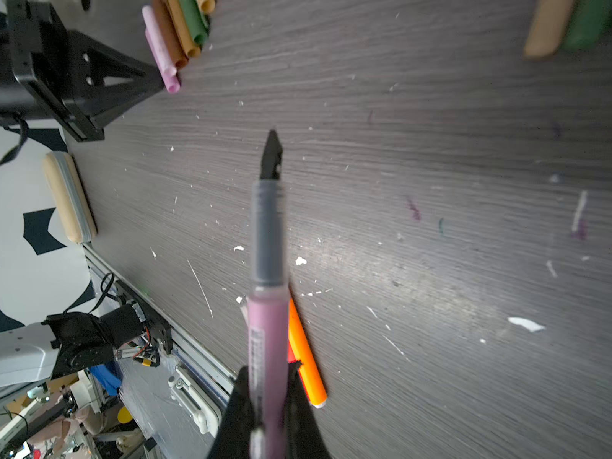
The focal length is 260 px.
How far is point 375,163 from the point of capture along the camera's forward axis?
167 mm

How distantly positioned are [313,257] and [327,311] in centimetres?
4.5

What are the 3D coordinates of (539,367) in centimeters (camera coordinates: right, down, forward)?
(11.9, 6.7, 15.3)

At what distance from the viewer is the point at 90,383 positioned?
38.78 inches

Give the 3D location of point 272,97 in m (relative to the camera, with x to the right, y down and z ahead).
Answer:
(-0.027, -0.093, 0.191)

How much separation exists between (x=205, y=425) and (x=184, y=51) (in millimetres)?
448

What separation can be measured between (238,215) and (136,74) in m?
0.166

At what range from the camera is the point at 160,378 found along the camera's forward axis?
0.495 meters

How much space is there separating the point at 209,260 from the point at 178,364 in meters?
0.234

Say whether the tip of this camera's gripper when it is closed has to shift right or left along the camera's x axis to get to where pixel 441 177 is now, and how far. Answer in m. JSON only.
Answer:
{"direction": "right", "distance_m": 0.087}

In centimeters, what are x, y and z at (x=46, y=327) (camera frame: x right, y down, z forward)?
(-37.9, 13.5, 32.2)

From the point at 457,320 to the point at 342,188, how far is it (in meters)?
0.101

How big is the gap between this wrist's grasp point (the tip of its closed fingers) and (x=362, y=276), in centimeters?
11.5

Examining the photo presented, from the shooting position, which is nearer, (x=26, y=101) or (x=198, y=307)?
(x=26, y=101)

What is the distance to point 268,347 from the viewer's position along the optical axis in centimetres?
6.9

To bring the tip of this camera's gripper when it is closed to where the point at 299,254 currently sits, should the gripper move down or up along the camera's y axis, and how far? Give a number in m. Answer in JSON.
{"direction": "up", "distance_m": 0.031}

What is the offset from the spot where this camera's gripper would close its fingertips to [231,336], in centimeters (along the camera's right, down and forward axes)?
(-7.8, 7.4, 21.7)

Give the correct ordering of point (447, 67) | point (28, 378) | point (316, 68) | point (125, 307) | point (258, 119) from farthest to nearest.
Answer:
point (125, 307) > point (28, 378) > point (258, 119) > point (316, 68) > point (447, 67)

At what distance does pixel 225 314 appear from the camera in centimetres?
30.5

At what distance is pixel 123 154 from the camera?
34.5 centimetres

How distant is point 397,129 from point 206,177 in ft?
0.606

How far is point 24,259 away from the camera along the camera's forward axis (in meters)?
0.499

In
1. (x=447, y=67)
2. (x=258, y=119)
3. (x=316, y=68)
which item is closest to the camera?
(x=447, y=67)

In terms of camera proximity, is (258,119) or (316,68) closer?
(316,68)

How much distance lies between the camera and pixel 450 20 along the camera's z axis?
0.435ft

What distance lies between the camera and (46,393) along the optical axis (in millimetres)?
892

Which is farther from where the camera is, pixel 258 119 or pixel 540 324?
pixel 258 119
